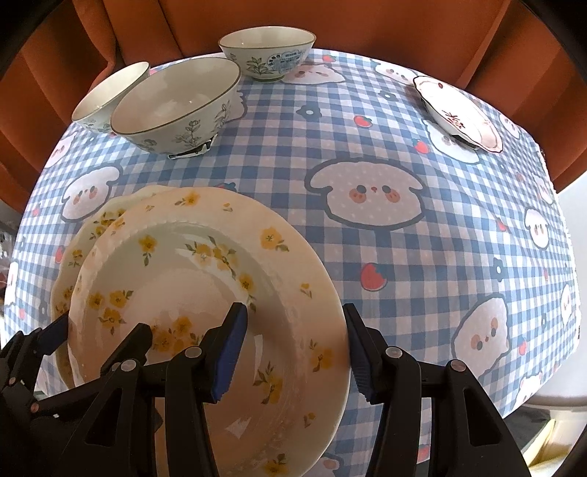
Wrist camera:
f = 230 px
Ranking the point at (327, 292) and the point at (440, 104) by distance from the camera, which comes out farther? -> It would be the point at (440, 104).
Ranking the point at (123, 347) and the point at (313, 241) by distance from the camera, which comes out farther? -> It would be the point at (313, 241).
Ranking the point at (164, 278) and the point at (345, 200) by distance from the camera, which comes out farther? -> It would be the point at (345, 200).
